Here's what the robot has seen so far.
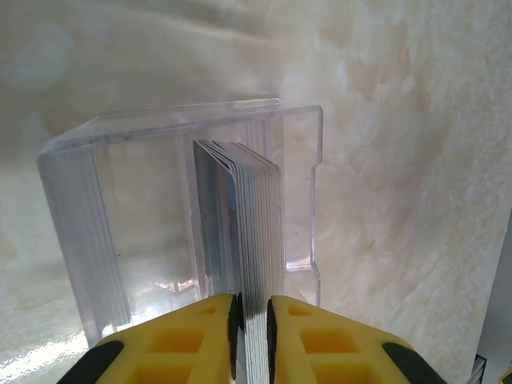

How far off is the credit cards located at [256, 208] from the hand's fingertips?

3.2 cm

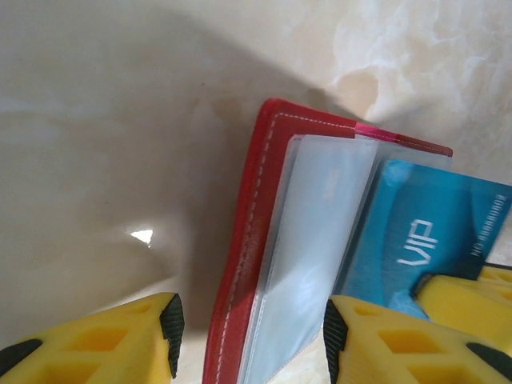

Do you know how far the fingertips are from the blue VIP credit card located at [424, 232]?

8.4 cm

